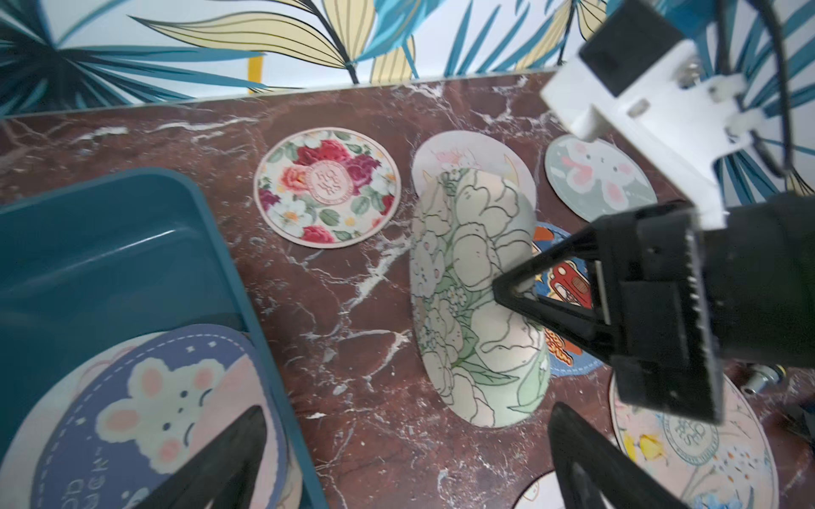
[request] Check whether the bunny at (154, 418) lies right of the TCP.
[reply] No
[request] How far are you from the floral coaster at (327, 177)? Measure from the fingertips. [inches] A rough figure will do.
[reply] 13 in
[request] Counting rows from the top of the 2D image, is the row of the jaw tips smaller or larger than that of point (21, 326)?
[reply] Larger
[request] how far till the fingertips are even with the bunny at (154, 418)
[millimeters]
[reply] 83 mm
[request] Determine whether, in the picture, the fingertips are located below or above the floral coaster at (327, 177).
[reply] Below
